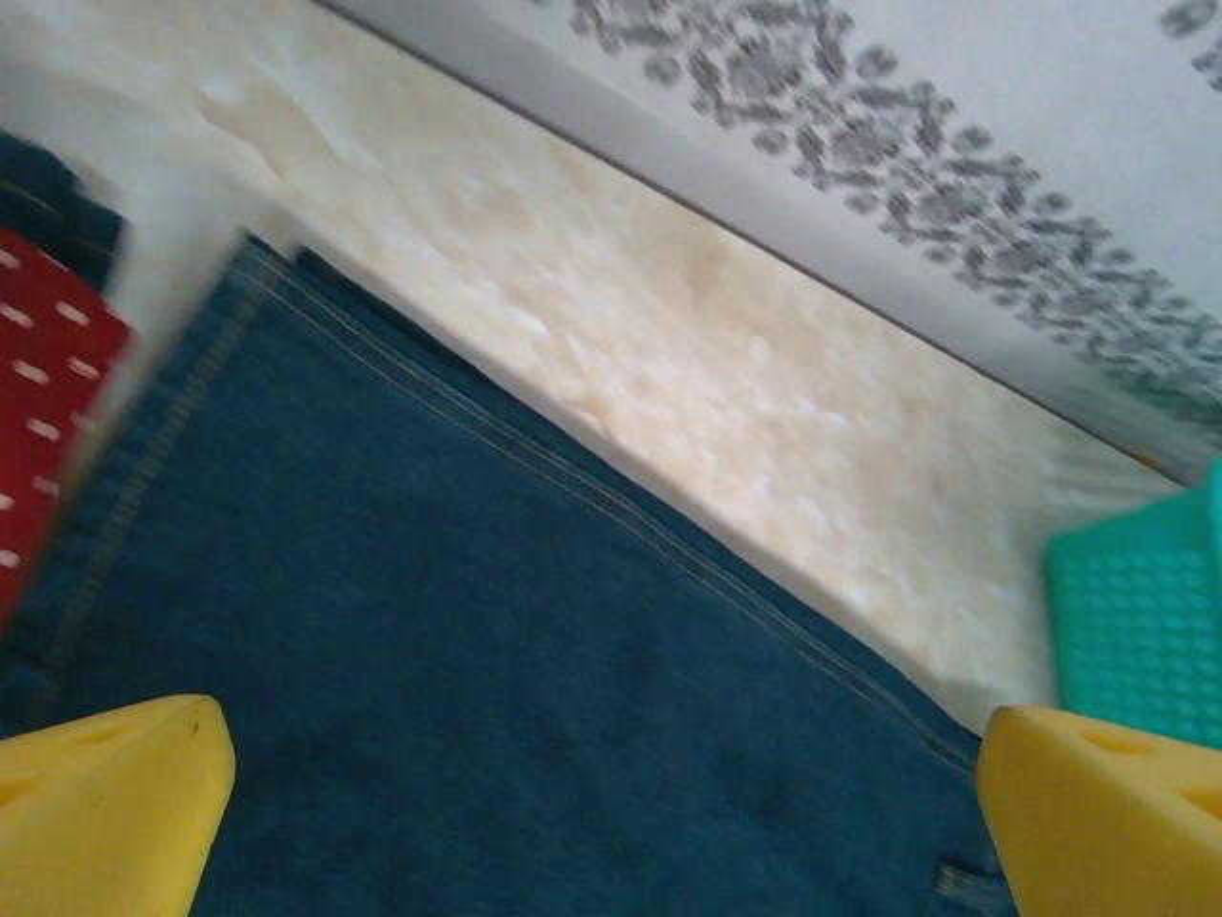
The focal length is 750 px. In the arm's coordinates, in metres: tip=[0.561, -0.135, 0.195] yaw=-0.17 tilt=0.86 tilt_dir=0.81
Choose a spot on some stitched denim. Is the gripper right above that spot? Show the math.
Stitched denim: at (44, 205)
Spot straight below the gripper: (307, 677)
Gap right in the image ≈ -0.079 m
Gap up in the image ≈ 0.114 m
Image right, in the arm's axes = (cos(yaw), sin(yaw)) = (cos(-0.17), sin(-0.17)) = (0.986, -0.169)
Image up, in the arm's axes = (-sin(yaw), cos(yaw)) = (0.169, 0.986)
Move = gap right · image right + gap up · image up = -0.079 · (0.986, -0.169) + 0.114 · (0.169, 0.986) = (-0.059, 0.126) m
New position = tip + move = (0.561, -0.135) + (-0.059, 0.126) = (0.502, -0.009) m
Distance to move = √((-0.059)² + 0.126²) = 0.139 m
Lined up (within 0.02 m)? 0.139 ≥ 0.02, so no
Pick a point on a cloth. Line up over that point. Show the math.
Cloth: at (506, 692)
Spot straight below the gripper: (307, 677)
Gap right in the image ≈ 0.067 m
Gap up in the image ≈ -0.006 m
Image right, in the arm's axes = (cos(yaw), sin(yaw)) = (cos(-0.17), sin(-0.17)) = (0.986, -0.169)
Image up, in the arm's axes = (-sin(yaw), cos(yaw)) = (0.169, 0.986)
Move = gap right · image right + gap up · image up = 0.067 · (0.986, -0.169) + (-0.006) · (0.169, 0.986) = (0.065, -0.017) m
New position = tip + move = (0.561, -0.135) + (0.065, -0.017) = (0.626, -0.152) m
Distance to move = √(0.065² + (-0.017)²) = 0.067 m
Already lined up (within 0.02 m)? 0.067 ≥ 0.02, so no
